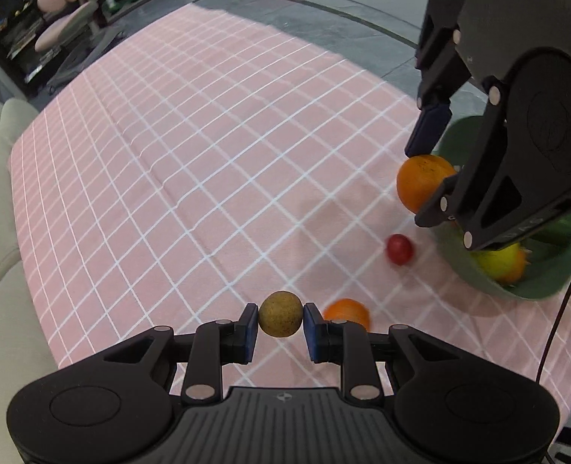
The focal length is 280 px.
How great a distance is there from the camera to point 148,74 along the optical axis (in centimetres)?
42.1

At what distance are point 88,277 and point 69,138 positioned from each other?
30.0 centimetres

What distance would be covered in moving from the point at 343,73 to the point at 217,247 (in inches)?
11.94

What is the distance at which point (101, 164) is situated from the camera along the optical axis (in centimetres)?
34.8

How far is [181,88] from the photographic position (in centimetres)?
38.5

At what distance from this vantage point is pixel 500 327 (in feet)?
0.716

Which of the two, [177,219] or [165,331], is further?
[177,219]

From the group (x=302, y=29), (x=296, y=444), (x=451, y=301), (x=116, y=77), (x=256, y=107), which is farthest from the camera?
(x=302, y=29)

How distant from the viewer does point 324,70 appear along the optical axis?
1.201ft

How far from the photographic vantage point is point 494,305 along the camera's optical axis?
0.227m

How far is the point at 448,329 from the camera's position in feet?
0.744

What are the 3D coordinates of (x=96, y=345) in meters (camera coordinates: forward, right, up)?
(0.252, -0.219, -0.129)

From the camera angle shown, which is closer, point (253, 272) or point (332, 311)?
point (332, 311)

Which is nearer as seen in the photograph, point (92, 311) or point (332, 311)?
point (332, 311)

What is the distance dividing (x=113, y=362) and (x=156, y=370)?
13 mm

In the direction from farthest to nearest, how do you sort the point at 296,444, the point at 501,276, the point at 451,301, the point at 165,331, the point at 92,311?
the point at 92,311 → the point at 451,301 → the point at 501,276 → the point at 165,331 → the point at 296,444

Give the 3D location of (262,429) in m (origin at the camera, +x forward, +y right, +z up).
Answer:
(0.047, -0.005, -0.040)

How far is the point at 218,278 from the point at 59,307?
240mm

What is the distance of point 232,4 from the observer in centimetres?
129.4

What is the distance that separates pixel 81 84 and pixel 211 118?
0.448 metres

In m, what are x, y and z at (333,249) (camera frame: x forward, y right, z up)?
(0.268, 0.046, -0.016)

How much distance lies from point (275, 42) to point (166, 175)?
30.1 centimetres

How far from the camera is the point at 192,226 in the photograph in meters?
0.291
